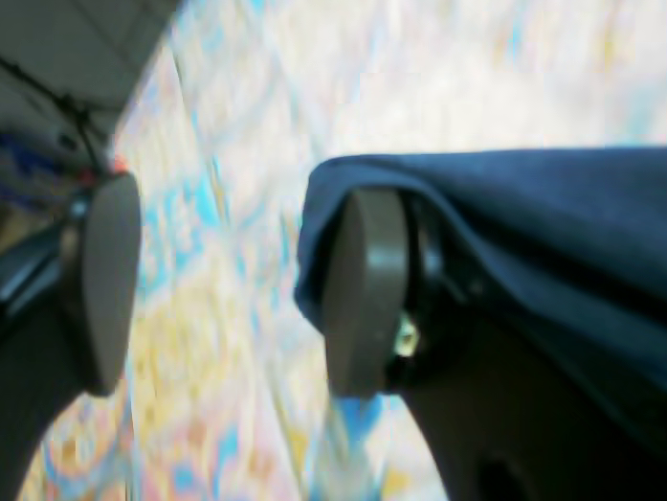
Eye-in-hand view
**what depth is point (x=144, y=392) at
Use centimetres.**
33.4 cm

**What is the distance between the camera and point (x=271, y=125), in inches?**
15.7 in

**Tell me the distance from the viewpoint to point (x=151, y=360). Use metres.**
0.347 m

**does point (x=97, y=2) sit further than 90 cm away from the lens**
yes

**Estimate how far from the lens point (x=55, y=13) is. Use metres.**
1.540 m

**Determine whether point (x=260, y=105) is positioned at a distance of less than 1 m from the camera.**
yes

